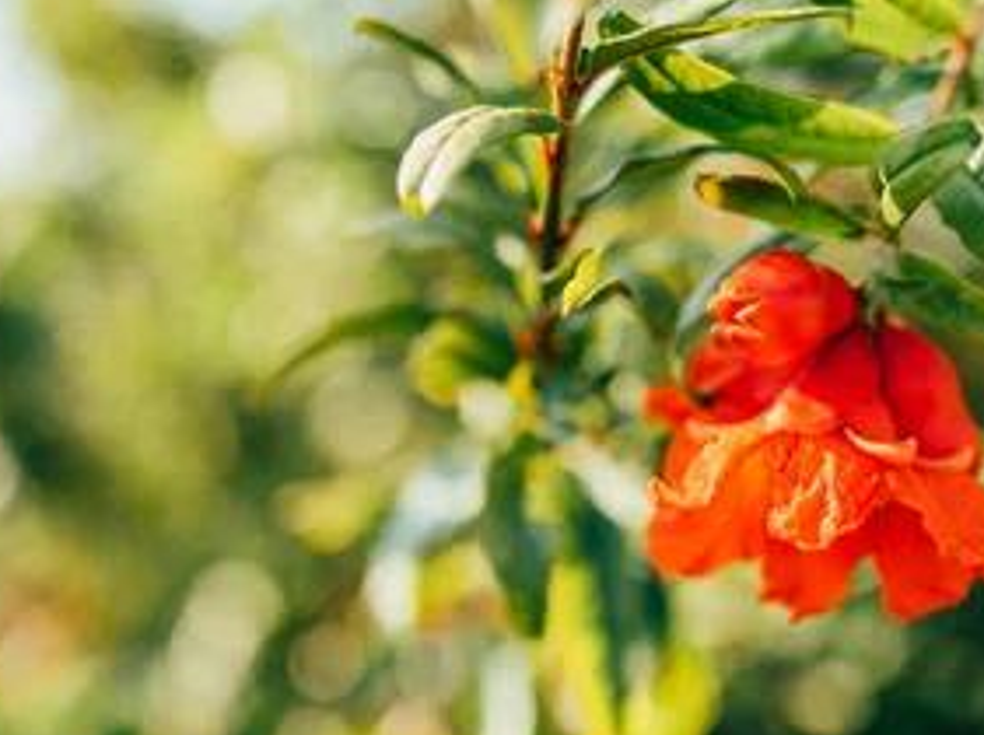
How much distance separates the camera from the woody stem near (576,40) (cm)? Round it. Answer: 21cm
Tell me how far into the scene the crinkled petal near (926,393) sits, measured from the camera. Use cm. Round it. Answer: 23cm
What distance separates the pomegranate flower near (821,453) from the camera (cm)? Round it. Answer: 22cm
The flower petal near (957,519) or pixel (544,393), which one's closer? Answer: the flower petal near (957,519)
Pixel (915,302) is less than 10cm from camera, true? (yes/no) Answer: no
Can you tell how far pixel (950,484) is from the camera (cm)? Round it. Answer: 22cm
